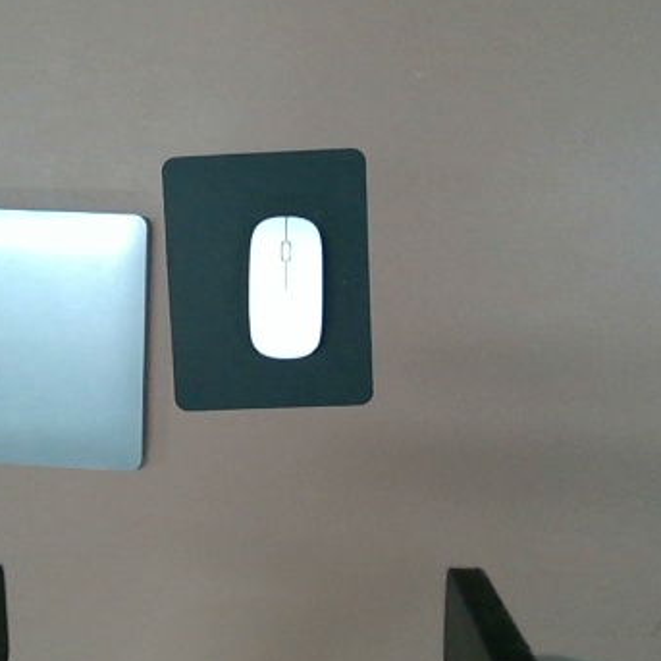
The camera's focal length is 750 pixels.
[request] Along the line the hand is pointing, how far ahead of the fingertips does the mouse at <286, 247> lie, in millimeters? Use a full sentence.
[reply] Projected onto the approach axis, the distance from the fingertips to the mouse at <286, 247> comes to 440 mm.
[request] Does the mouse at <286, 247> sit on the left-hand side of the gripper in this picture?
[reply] no
